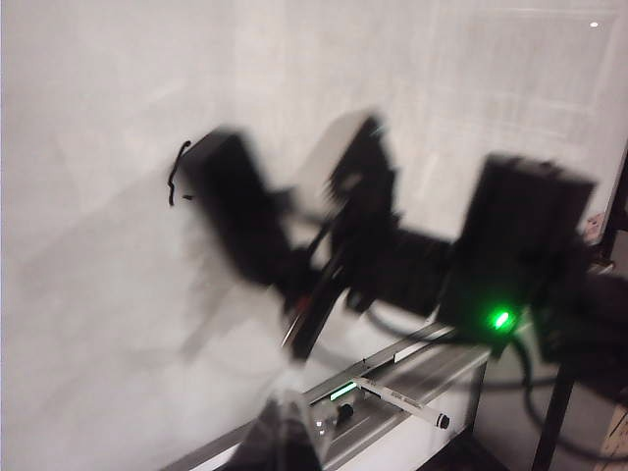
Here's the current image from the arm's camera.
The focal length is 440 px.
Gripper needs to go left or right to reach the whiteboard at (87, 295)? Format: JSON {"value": "left"}
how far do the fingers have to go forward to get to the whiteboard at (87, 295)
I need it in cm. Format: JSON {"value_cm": 18.6}
